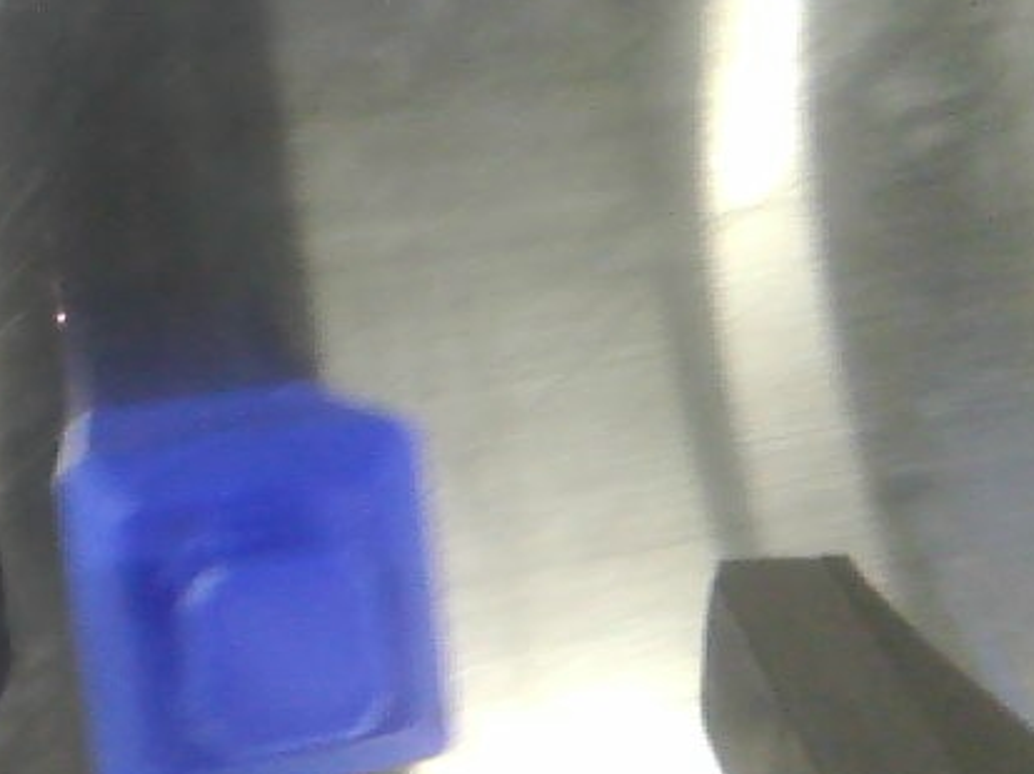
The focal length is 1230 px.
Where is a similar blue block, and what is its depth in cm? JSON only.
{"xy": [246, 528], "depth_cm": 14.6}
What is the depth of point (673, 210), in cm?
23.2
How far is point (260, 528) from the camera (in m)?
0.147
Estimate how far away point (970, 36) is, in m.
0.247
